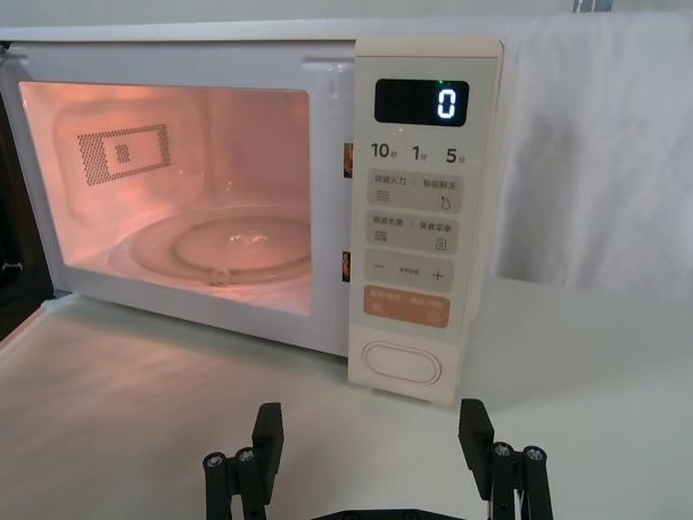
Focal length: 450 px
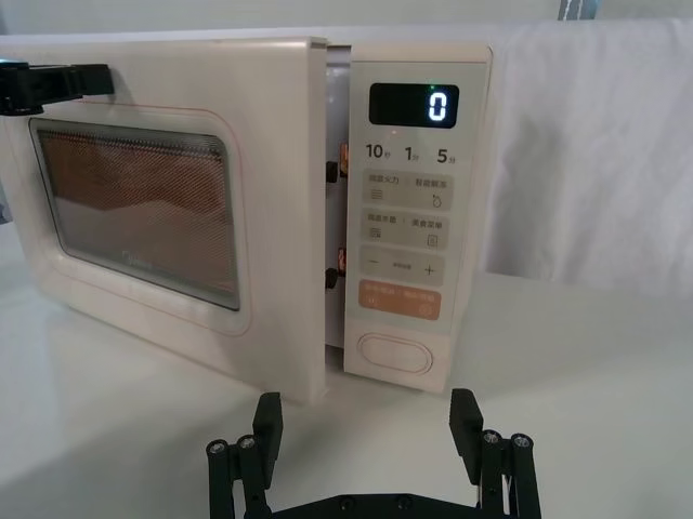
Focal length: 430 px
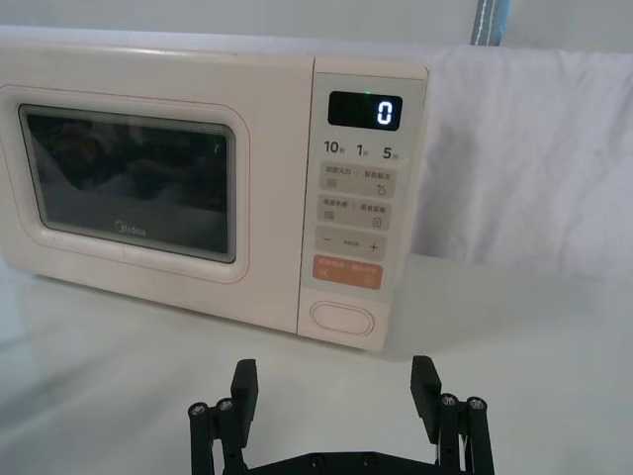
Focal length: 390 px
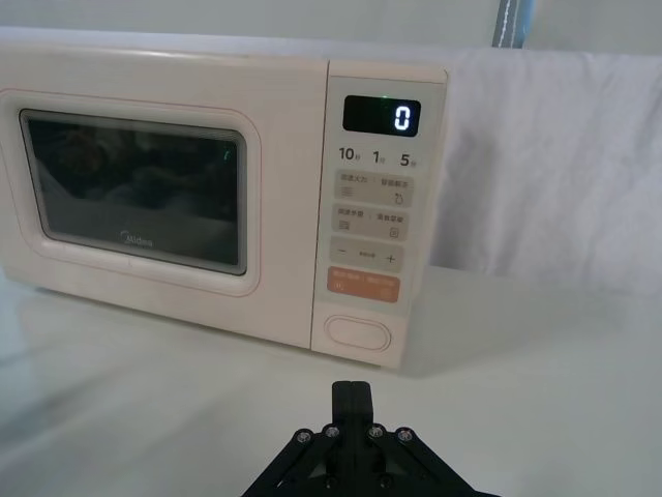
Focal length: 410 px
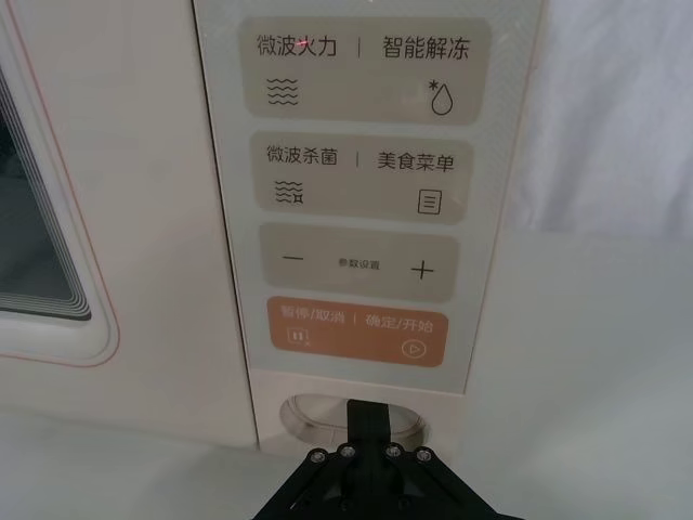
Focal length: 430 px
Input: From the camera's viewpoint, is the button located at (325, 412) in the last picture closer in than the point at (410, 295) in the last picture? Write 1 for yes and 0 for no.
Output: 0
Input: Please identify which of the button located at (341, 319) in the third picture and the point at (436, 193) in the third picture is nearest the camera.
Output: The button located at (341, 319) in the third picture
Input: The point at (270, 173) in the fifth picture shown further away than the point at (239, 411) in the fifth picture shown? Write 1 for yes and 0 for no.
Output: 0
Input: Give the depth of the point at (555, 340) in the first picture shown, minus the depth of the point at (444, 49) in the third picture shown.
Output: -0.152 metres
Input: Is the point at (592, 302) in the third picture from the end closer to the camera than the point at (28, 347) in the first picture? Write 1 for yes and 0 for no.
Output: 0
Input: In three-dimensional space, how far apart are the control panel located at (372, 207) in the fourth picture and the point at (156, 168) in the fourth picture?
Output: 0.191 metres
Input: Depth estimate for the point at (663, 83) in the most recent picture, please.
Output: 0.403 metres
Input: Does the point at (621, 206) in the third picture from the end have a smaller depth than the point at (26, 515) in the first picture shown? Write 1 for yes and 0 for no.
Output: 0
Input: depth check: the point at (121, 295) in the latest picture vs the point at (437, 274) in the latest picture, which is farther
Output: The point at (121, 295) in the latest picture
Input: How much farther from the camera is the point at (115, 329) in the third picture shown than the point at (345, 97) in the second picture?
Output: 0.111 metres
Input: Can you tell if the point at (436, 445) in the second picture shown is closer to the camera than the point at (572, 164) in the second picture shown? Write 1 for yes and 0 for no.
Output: 1
